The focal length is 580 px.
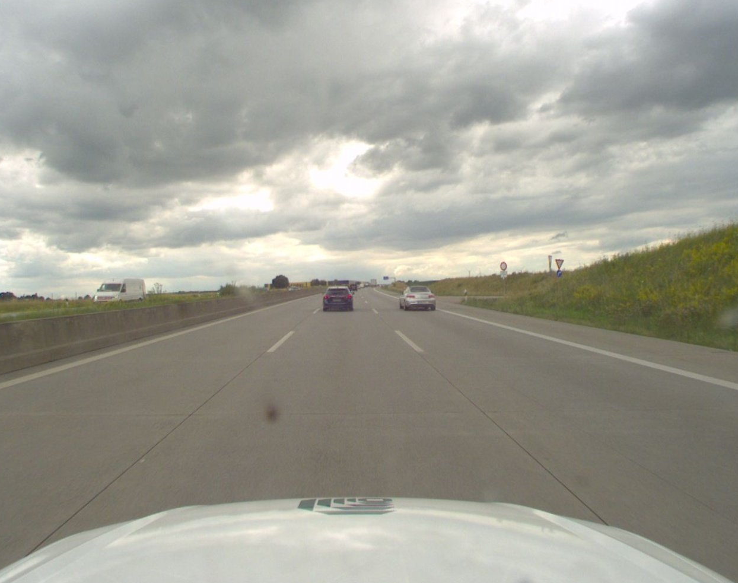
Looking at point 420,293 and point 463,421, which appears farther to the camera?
point 420,293

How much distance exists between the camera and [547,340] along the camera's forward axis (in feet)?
50.6

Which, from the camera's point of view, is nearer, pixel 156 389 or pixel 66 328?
pixel 156 389

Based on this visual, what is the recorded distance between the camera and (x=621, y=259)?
3423 cm

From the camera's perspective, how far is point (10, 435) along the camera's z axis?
5.89m

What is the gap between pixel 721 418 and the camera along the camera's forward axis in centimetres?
665

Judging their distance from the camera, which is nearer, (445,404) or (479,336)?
(445,404)

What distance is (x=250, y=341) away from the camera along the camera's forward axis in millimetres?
15930

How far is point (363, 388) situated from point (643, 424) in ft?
12.0

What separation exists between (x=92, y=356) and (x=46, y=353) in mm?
1148

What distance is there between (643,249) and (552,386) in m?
28.4

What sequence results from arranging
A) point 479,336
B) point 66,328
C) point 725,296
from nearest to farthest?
point 66,328, point 479,336, point 725,296

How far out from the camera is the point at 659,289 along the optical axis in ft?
82.1

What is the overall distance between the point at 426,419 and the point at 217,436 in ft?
7.68

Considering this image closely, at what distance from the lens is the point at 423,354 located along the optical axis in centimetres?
1266

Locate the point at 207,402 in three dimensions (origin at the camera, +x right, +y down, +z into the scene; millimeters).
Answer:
(-2144, 1442, 7466)

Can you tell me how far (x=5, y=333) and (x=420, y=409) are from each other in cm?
814

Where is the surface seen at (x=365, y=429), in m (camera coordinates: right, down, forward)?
(-0.07, 1.44, 6.17)

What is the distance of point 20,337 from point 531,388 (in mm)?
9445

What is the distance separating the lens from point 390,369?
411 inches

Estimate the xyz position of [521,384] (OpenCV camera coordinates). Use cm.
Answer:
(226, 138, 889)

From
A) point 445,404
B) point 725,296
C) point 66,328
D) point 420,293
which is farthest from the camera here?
point 420,293

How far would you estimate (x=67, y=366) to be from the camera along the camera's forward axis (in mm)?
11210
